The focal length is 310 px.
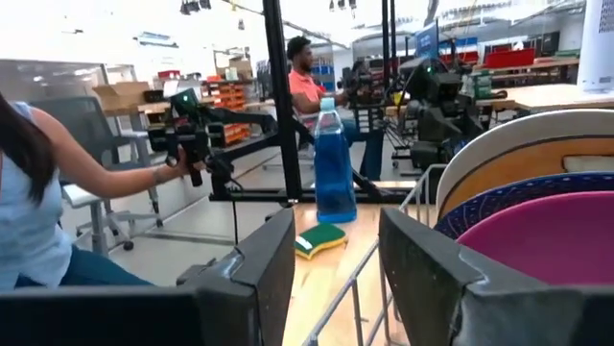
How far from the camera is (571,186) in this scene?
0.179 metres

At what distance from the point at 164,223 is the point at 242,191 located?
2156 mm

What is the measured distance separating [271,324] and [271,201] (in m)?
0.845

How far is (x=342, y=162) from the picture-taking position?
701mm

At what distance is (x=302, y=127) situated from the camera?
84.5cm

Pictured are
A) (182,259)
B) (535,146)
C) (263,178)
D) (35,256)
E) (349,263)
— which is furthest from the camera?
(263,178)

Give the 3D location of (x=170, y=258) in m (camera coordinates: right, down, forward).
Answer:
(-0.943, 0.603, 2.166)

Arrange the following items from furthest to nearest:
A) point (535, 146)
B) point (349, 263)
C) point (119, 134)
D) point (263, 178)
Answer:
point (263, 178) → point (119, 134) → point (349, 263) → point (535, 146)

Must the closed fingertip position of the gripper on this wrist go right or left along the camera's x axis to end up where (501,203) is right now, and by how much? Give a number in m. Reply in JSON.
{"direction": "right", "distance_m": 0.117}

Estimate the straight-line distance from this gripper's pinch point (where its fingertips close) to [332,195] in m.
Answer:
0.616

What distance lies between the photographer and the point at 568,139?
249mm

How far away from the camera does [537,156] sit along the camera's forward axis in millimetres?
254

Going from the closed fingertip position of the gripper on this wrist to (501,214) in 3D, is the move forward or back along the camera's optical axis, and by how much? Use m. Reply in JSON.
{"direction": "forward", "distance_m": 0.085}

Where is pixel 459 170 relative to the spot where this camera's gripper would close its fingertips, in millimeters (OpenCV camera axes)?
(152, -19, 223)

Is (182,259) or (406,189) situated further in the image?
(182,259)

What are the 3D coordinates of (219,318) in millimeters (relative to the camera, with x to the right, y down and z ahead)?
(-13, 22, 47)

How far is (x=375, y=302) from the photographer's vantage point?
17.26 inches

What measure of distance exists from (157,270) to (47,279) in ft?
4.719

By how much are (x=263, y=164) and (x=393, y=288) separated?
450.4 cm

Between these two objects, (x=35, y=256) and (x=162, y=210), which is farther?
(x=162, y=210)

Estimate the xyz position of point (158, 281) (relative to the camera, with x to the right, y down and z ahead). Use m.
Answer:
(-0.898, 0.669, 1.898)

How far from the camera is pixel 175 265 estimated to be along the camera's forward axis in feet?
6.747

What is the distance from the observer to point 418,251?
0.251 feet

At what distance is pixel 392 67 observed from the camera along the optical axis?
272.1 centimetres

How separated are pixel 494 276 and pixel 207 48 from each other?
602.1cm

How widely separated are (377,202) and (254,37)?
548.2 centimetres
